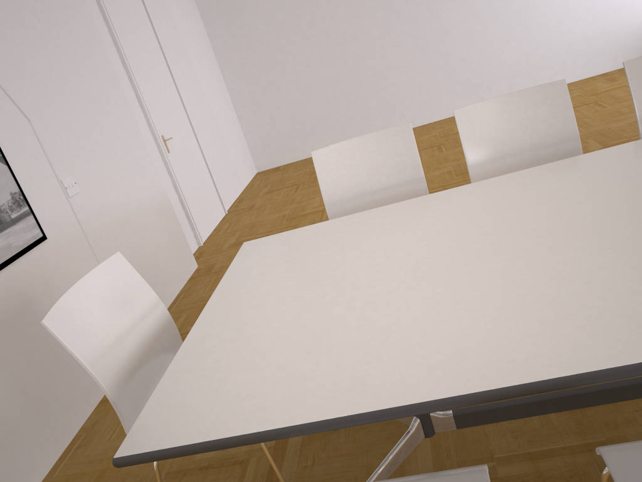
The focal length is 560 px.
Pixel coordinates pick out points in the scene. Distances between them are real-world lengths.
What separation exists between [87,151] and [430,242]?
2.50 metres

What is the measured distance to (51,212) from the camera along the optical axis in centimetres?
296

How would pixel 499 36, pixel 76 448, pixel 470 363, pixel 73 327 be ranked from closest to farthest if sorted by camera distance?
pixel 470 363
pixel 73 327
pixel 76 448
pixel 499 36

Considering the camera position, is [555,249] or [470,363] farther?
[555,249]

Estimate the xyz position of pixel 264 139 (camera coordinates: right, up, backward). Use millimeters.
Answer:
(-715, 1149, -7079)

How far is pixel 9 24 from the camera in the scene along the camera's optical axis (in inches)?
118

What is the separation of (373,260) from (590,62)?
5.79 metres

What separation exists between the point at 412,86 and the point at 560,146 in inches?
176

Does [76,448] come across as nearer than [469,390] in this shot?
No

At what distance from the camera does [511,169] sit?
2.44m

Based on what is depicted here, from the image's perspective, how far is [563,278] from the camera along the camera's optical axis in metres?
1.31

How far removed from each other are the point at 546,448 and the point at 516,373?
91 centimetres

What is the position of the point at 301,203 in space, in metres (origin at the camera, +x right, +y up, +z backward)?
(-0.19, 0.24, -5.26)

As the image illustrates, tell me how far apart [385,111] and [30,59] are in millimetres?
4427

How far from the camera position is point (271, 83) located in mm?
6809

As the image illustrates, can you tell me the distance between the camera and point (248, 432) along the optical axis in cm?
114

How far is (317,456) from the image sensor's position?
2.07 metres

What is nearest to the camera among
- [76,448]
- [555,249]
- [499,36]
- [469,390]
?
[469,390]

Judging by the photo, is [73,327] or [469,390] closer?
[469,390]

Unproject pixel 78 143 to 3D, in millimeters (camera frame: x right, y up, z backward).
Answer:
(-1458, 516, -3344)

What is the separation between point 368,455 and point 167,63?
4.37 m

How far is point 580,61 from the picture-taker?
6346 mm

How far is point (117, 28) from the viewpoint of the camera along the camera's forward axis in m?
4.48
